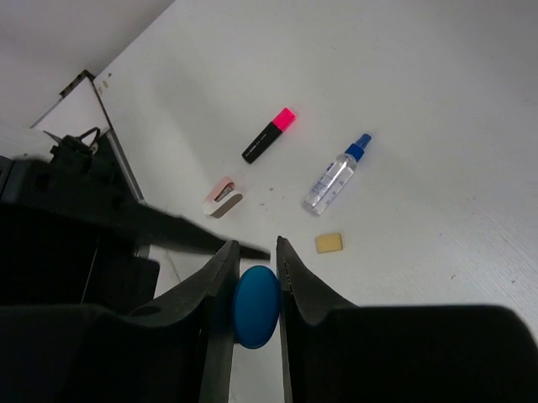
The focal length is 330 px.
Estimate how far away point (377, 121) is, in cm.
47.4
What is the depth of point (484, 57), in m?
0.438
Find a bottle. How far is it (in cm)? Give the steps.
Location: (339, 172)
Opposite edges: (329, 166), (348, 180)
Span in pixels = sqrt((348 - 329)^2 + (180 - 166)^2) = 24 px
True span: about 3.2 cm
Distance from the camera = focal length * true span / span in pixels = 330 * 3.2 / 24 = 44.0 cm
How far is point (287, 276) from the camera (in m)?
0.101
